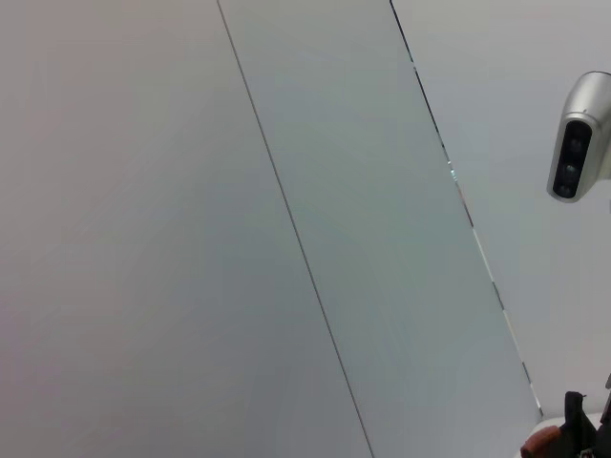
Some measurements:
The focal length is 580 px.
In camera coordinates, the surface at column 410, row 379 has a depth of 0.693 m.
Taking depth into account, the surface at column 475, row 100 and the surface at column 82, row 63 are 0.598 m apart.
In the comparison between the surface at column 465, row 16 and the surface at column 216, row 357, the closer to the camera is the surface at column 216, row 357.
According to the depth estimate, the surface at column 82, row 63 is 0.460 m from the camera.
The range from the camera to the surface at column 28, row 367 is 0.375 m.
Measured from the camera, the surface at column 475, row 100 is 0.870 m away.
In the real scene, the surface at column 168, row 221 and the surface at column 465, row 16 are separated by 0.586 m, point to point.
